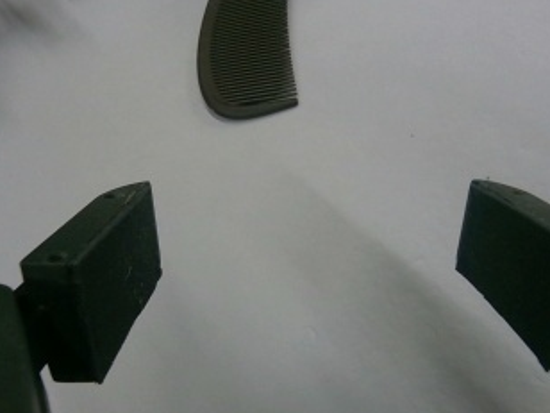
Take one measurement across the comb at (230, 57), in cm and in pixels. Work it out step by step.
True span ~ 4.9 cm
Edge pixels: (198, 61), (287, 51)
Span in pixels = sqrt((287 - 198)**2 + (61 - 51)**2) = 90 px
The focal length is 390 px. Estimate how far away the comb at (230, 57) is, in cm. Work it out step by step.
Depth = focal length * true span / span in pixels = 390 * 4.9 / 90 = 21.2 cm
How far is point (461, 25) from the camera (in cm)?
18.0
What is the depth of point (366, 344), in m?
0.128
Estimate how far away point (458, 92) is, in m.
0.164
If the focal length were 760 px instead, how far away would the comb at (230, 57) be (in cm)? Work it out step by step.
Depth = focal length * true span / span in pixels = 760 * 4.9 / 90 = 41.4 cm
